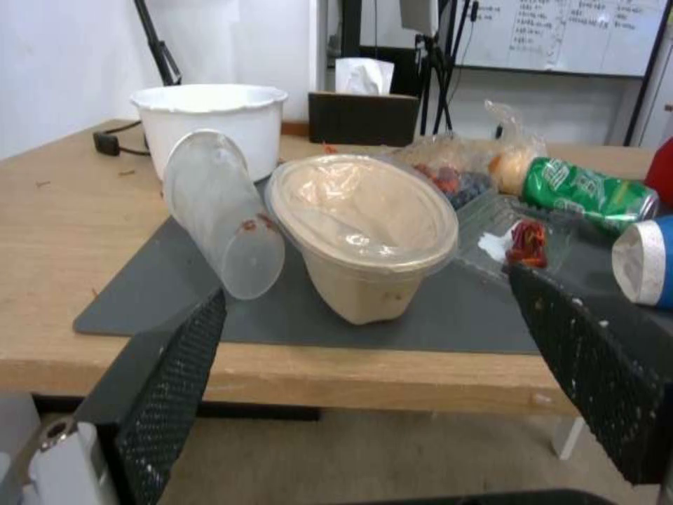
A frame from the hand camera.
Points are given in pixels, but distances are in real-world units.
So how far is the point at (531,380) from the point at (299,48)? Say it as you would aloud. sixty-nine centimetres
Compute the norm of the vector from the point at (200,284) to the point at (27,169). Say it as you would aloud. forty-five centimetres
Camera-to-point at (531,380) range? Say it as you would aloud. twenty-six centimetres
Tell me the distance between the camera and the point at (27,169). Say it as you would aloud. fifty-five centimetres
